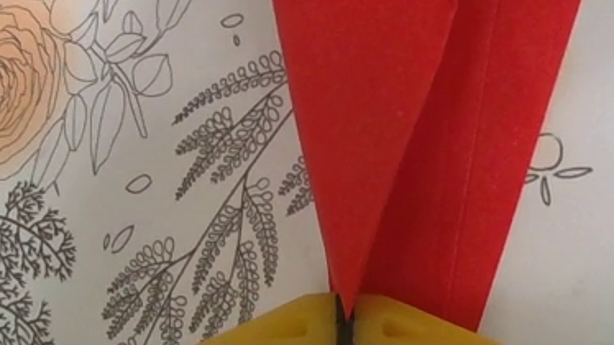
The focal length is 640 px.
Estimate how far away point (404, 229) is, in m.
0.096
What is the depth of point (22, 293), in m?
0.122
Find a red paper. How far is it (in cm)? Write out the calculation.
Location: (421, 105)
Opposite edges: (288, 69), (573, 18)
Size in pixels = √((573 - 288)² + (69 - 18)²) = 290 px
Physical size ≈ 4.4 cm
Distance from the camera = focal length · physical size / size in pixels = 640 · 4.4 / 290 = 9.7 cm
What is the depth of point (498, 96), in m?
0.097
